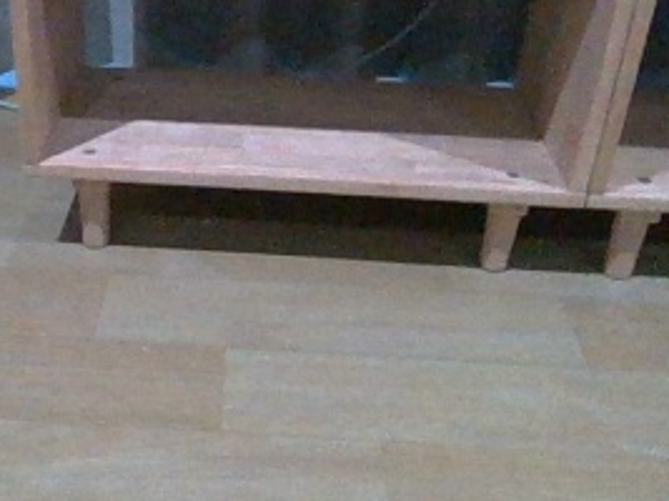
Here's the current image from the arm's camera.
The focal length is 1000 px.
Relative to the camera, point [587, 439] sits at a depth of 36.3 inches.
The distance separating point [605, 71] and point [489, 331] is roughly 11.0 inches.
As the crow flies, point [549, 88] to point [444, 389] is 16.0 inches.
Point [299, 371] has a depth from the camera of 37.3 inches.
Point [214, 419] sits 34.8 inches from the camera.
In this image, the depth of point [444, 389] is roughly 37.5 inches.
